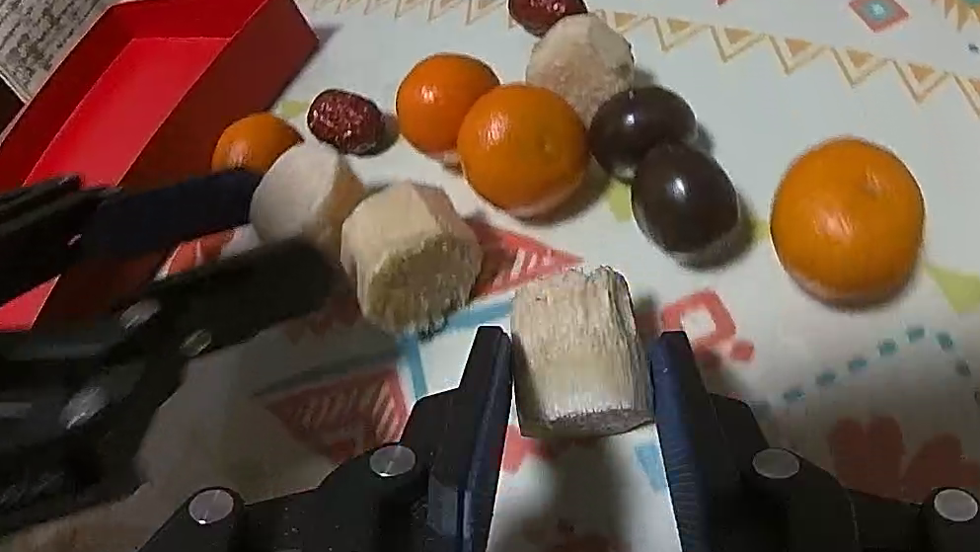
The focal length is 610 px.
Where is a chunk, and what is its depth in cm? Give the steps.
Pixel: (412, 258)
Edges: (356, 283), (469, 227)
Span in the image = √((469 − 356)² + (283 − 227)²) = 126 px
Physical span ≈ 3.1 cm
Distance = focal length × physical span ÷ span in the image = 610 × 3.1 ÷ 126 = 15.0 cm
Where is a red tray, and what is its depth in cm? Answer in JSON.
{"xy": [137, 107], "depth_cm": 28.1}
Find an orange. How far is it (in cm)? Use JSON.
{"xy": [844, 208], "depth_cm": 11.3}
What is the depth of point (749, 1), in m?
0.20
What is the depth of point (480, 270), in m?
0.15
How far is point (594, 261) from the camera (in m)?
0.16
